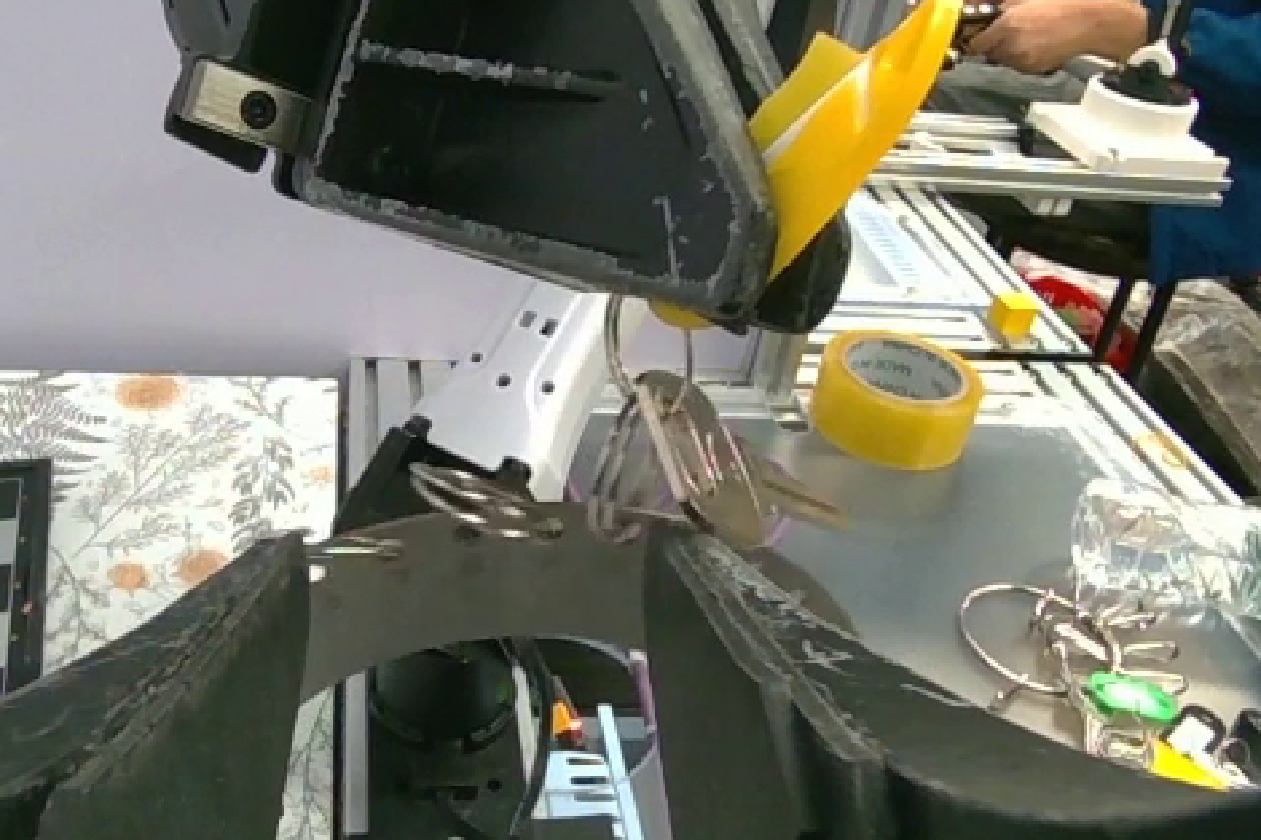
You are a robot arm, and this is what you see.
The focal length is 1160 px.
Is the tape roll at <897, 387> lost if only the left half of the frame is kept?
yes
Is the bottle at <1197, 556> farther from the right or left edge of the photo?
left
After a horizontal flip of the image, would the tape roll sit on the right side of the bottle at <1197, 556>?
yes
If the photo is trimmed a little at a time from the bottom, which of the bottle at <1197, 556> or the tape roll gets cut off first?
the bottle
